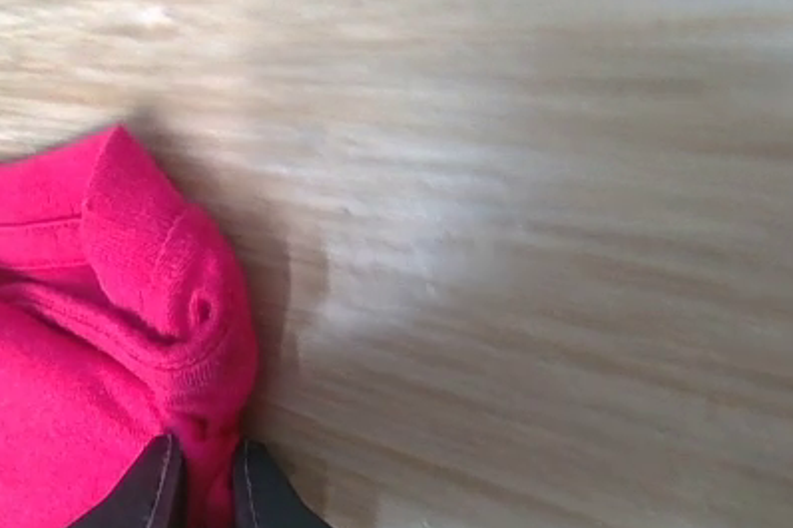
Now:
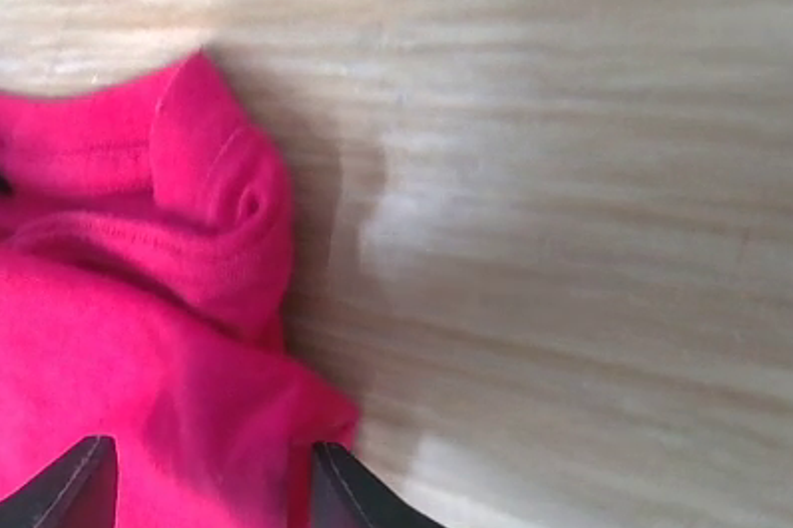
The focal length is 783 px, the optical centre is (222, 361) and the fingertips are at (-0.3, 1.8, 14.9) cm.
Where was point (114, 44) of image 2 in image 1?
[50, 116]
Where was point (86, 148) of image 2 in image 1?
[24, 219]
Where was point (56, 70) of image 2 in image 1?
out of view
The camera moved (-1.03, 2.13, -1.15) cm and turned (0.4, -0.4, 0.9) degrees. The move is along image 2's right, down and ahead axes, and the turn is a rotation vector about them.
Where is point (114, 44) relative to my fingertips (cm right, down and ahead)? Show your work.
Match in image 1: (50, 116)
Lens distortion: small
With the camera's turn undone = (50, 116) rotated by (-0.4, 0.4, -0.9) degrees = (52, 125)
Shift in y = 125 − 44 = 81 px
Pixels from centre = 125 − 361 = -236 px
Depth = (focal length × move down − pixels from centre × move ahead) ÷ shift = (783 × 2.13 − (-236) × (-1.15)) ÷ 81 = (1667.79 − 271.4) ÷ 81 = 1396.39 ÷ 81 = 17.2 cm
Right of the camera = (x − centre x) × depth ÷ focal length = (114 − 222) × 17.2 ÷ 783 = -2.4 cm
Down from the camera = (y − centre y) × depth ÷ focal length = (44 − 361) × 17.2 ÷ 783 = -7.0 cm
From the fingertips = (right, down, depth) − fingertips = (-2.4, -7.0, 17.2) − (-0.3, 1.8, 14.9) = (-2.1, -8.8, 2.3) cm
Between the fingers? no
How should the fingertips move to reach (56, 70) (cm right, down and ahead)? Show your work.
Match in image 1: out of view, so can't triangulate
Depth by eye ≈ 18.2 cm
Right of the camera = (x − centre x) × depth ÷ focal length = (56 − 222) × 18.2 ÷ 783 = -3.9 cm
Down from the camera = (y − centre y) × depth ÷ focal length = (70 − 361) × 18.2 ÷ 783 = -6.8 cm
From the fingertips = (right, down, depth) − fingertips = (-3.9, -6.8, 18.2) − (-0.3, 1.8, 14.9) = (-3.6, -8.6, 3.3) cm
Between the fingers? no
